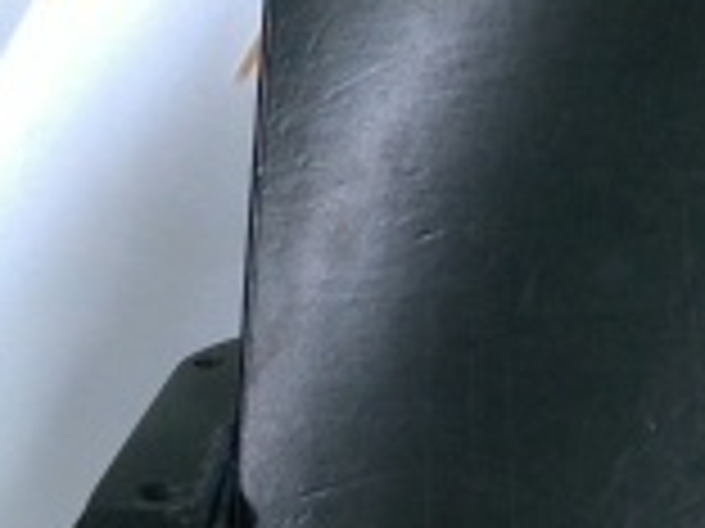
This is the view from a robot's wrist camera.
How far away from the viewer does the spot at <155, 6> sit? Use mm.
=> 247 mm.
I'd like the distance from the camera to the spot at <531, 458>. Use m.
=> 0.076 m.
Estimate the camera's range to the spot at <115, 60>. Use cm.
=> 24.4 cm.
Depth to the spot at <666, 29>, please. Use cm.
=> 9.0 cm.
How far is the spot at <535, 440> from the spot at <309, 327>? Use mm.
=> 21 mm.
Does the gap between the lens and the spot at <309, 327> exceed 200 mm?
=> No.
